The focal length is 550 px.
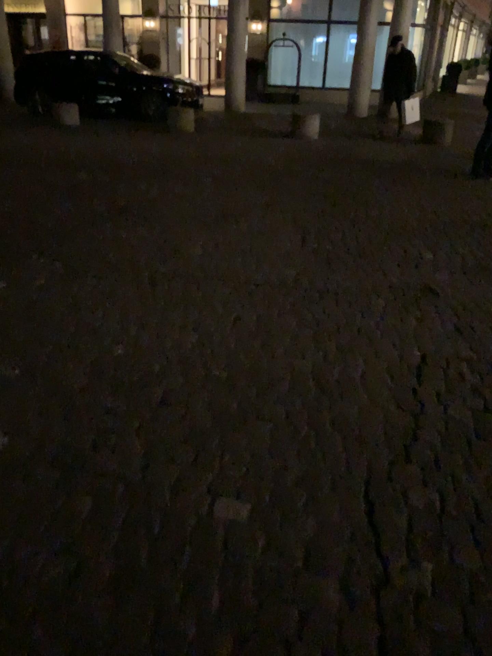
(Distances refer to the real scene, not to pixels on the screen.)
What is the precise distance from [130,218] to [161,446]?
298 cm

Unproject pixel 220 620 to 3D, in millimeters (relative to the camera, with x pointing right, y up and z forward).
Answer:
(-59, -714, 1310)

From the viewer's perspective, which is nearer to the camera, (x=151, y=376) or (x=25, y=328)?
(x=151, y=376)

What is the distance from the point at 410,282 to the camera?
3443 mm

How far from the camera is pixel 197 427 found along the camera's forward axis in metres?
1.98

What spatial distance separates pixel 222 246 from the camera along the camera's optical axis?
153 inches

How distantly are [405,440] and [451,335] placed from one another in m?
0.99

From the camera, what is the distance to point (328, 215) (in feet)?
15.6

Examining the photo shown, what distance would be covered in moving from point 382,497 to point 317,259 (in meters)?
2.25

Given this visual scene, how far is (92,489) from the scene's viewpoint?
1.68m

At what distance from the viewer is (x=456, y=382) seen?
2361mm

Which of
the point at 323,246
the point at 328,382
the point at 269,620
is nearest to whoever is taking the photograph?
the point at 269,620

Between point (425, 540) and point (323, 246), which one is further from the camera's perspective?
point (323, 246)

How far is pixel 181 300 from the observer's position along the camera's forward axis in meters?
3.02

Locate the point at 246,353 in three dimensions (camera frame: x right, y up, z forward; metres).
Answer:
(0.00, -0.15, 2.50)

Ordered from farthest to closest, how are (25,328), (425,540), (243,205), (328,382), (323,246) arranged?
(243,205) → (323,246) → (25,328) → (328,382) → (425,540)

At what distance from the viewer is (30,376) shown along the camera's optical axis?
2.25 m

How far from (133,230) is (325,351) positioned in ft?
7.20

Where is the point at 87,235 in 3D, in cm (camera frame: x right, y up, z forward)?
(-115, 62, 401)

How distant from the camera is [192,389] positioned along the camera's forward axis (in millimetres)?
2211

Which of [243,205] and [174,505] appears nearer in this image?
[174,505]

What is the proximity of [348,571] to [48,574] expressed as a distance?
2.54 ft

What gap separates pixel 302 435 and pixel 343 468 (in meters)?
0.21
